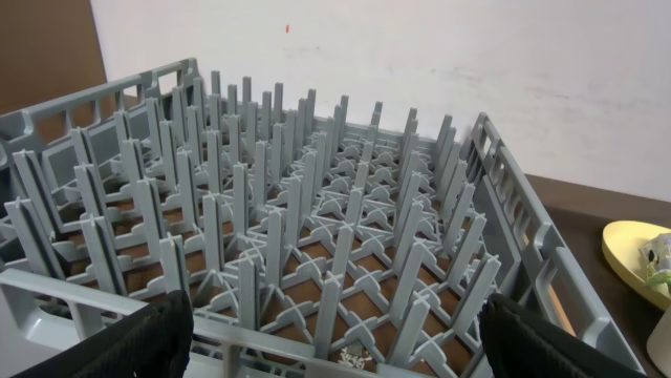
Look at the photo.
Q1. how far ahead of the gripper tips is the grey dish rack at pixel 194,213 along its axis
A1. ~23.0 cm

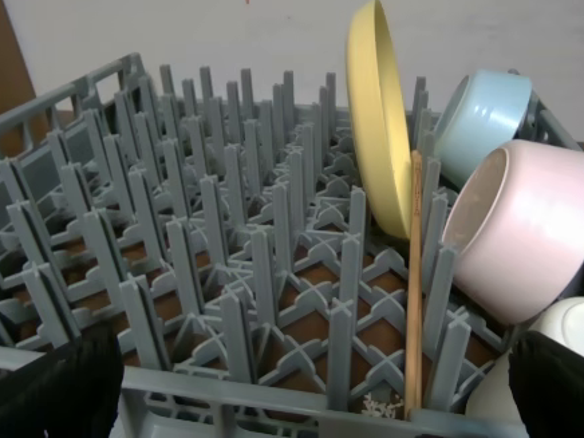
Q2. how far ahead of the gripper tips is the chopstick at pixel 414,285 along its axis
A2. ~15.5 cm

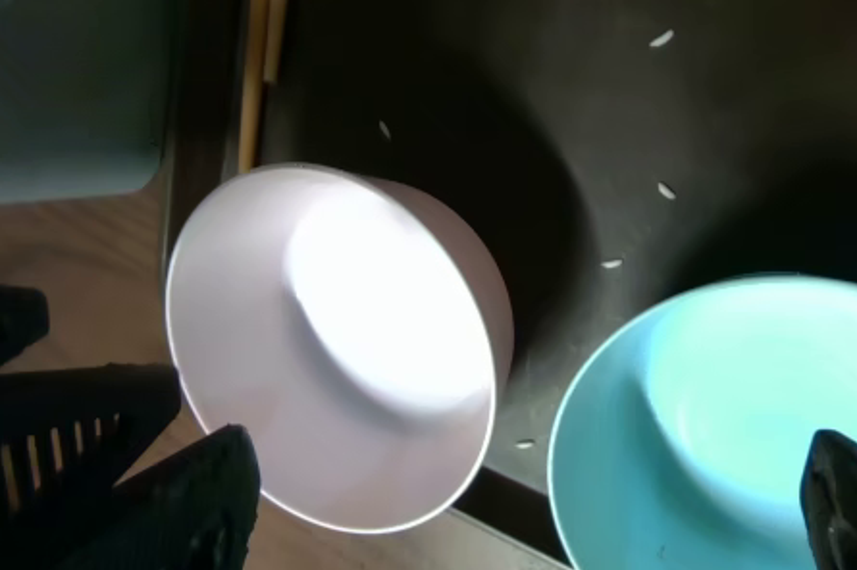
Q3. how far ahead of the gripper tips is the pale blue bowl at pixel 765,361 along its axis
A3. ~8.7 cm

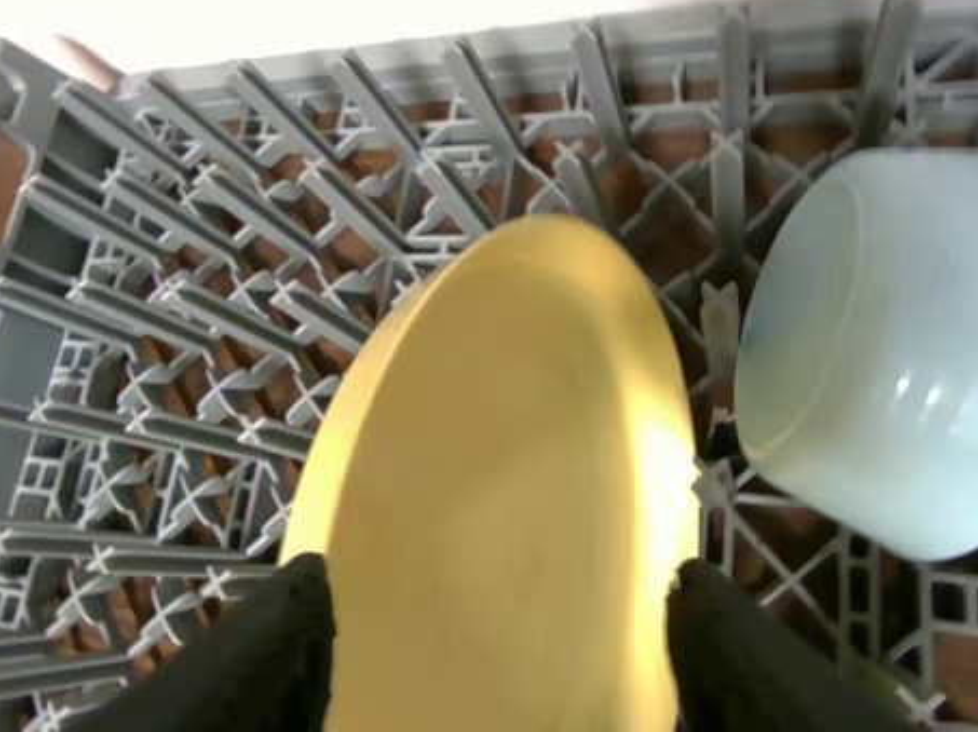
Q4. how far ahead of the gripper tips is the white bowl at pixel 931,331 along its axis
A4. ~7.3 cm

